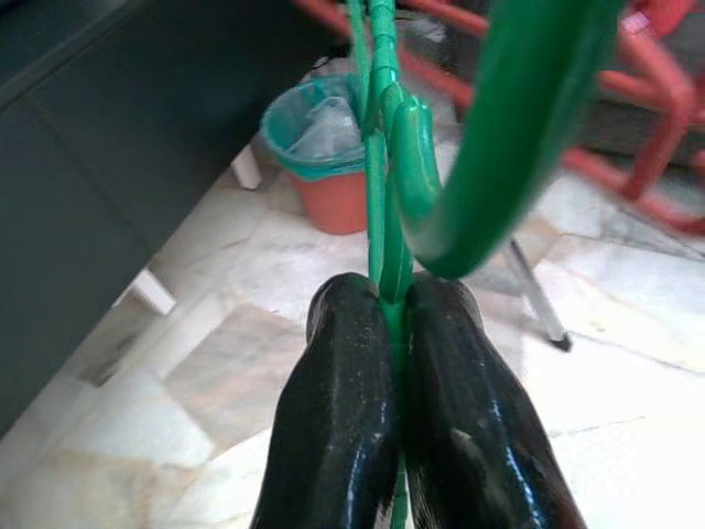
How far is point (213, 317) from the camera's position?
945mm

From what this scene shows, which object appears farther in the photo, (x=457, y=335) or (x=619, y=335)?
(x=619, y=335)

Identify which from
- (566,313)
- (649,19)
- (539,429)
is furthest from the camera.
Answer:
(566,313)

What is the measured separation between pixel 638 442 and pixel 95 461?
93.7 cm

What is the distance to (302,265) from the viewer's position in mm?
1000

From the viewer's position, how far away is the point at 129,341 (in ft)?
3.052

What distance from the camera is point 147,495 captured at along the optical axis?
0.768 metres

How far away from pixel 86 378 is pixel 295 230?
0.528m

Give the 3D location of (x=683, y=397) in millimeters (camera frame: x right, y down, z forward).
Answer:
(557, 227, 767)

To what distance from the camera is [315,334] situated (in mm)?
74

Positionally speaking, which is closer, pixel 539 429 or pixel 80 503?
pixel 539 429

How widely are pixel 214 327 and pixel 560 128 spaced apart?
0.949m

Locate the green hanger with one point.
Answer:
(380, 197)

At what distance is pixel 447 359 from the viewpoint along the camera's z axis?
0.065 metres

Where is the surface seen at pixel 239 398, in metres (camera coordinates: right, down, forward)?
(-0.221, 0.251, 0.843)

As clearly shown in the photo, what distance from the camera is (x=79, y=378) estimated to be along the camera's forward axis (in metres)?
0.894

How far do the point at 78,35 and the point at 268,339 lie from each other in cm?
58.2

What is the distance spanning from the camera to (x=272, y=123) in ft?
2.957
